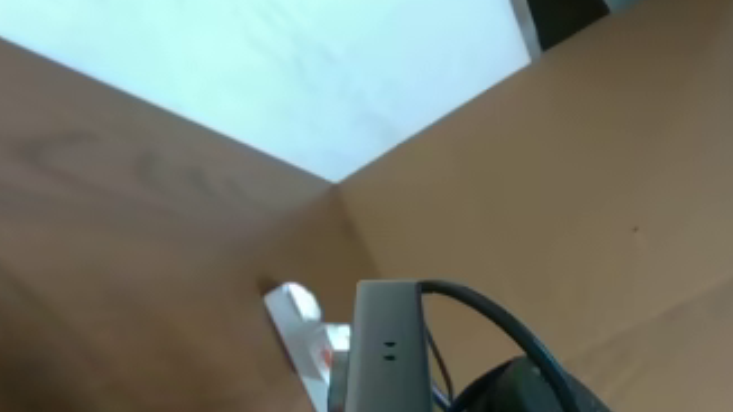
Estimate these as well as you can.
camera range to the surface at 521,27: 961 millimeters
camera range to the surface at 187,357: 542 millimeters
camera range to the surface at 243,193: 814 millimeters
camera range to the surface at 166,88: 715 millimeters
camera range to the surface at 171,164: 692 millimeters
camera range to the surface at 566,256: 1026 millimeters
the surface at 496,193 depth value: 1071 millimeters
